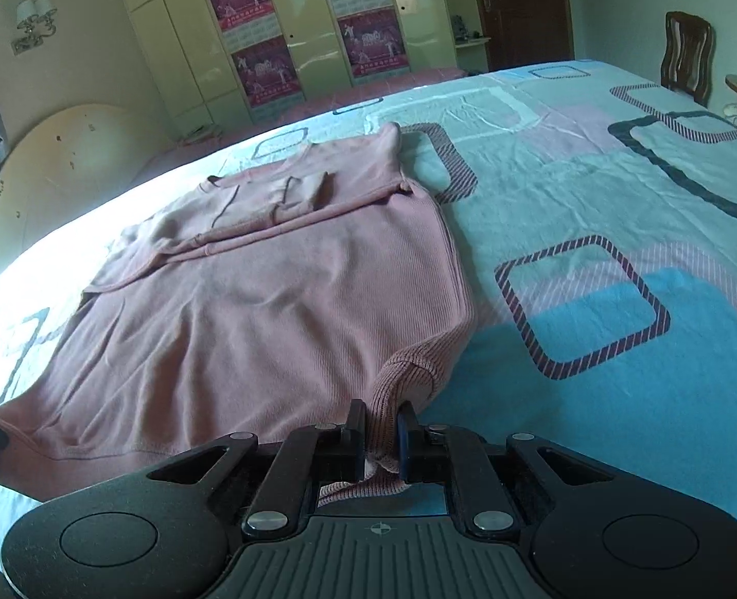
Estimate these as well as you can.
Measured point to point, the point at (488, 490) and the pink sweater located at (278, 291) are 0.28 m apart.
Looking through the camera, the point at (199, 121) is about 2.49 m away.
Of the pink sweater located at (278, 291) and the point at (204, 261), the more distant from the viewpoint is the point at (204, 261).
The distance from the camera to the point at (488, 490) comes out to 0.06 m.
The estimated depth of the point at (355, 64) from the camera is 2.32 m.
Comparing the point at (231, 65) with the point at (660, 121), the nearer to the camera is the point at (660, 121).
